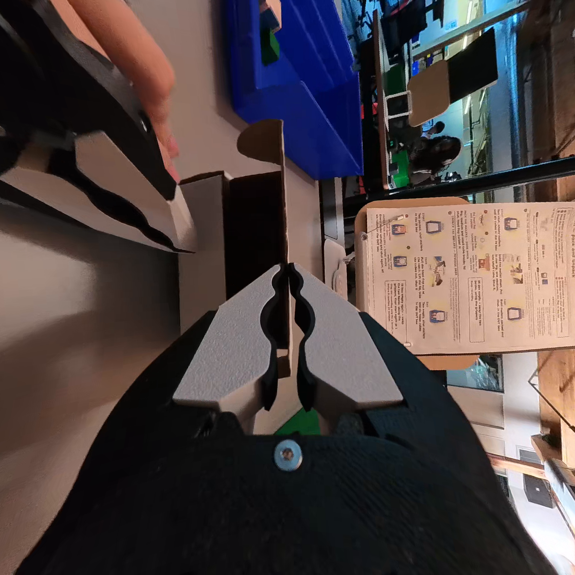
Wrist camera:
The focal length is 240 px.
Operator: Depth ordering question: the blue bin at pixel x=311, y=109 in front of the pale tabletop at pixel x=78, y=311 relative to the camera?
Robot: No
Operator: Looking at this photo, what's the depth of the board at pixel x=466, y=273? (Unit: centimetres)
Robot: 47.2 centimetres
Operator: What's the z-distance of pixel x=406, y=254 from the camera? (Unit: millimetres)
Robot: 477 millimetres
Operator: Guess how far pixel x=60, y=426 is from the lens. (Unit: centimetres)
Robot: 15.8 centimetres
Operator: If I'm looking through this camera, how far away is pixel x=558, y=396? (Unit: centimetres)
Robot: 480.6 centimetres
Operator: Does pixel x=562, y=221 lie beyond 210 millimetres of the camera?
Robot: Yes
